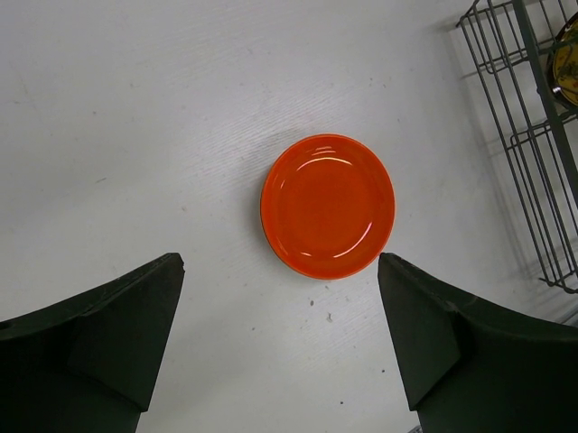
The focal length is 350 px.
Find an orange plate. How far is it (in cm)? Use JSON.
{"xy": [328, 202], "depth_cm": 38.3}
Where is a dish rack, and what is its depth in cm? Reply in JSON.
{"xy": [510, 35], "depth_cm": 46.4}
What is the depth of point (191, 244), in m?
0.361
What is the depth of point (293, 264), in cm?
35.9
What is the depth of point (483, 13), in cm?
45.2
